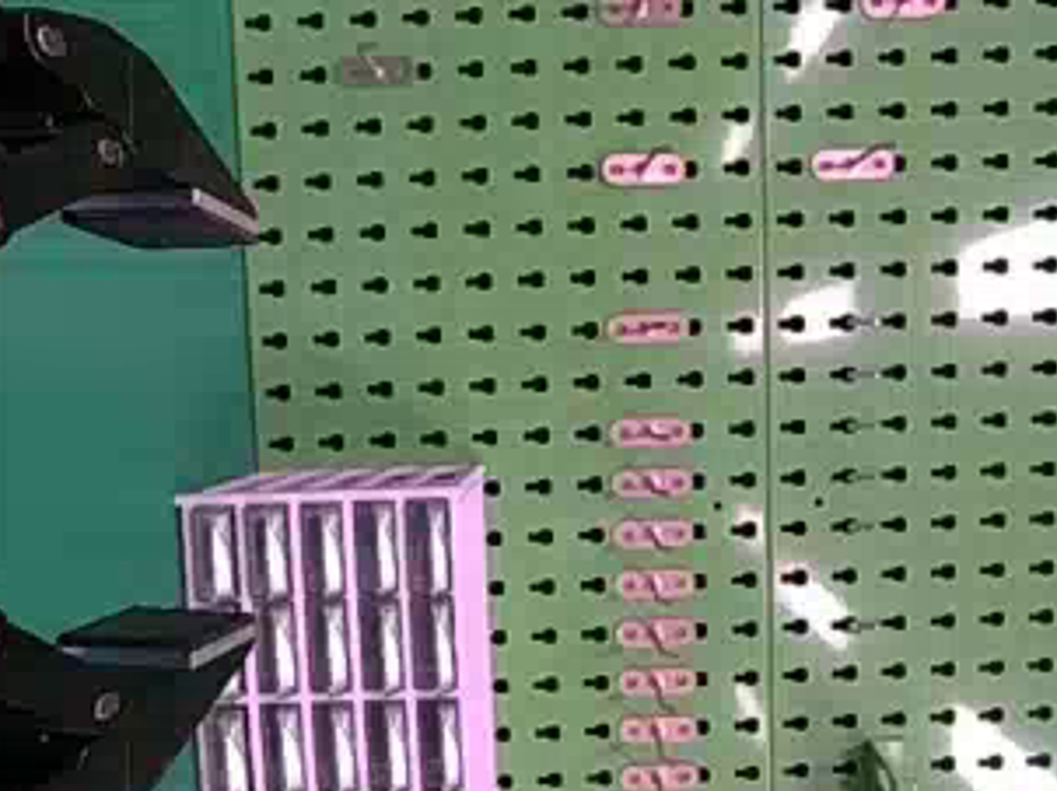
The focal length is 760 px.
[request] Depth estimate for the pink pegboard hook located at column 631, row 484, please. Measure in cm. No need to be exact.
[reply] 74 centimeters
